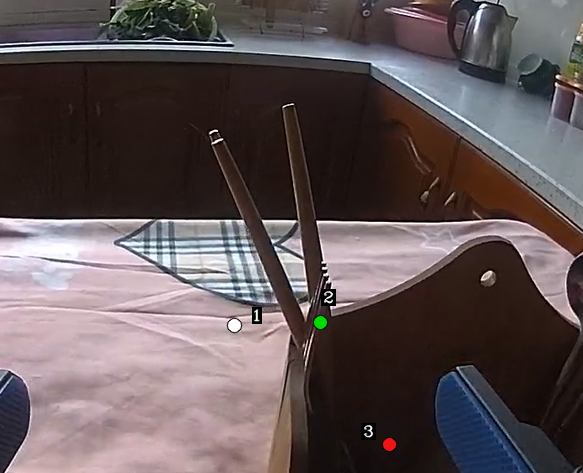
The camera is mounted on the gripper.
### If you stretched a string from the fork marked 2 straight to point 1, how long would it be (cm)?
22.2 cm

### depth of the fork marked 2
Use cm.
19.0 cm

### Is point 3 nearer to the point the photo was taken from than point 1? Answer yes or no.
Yes

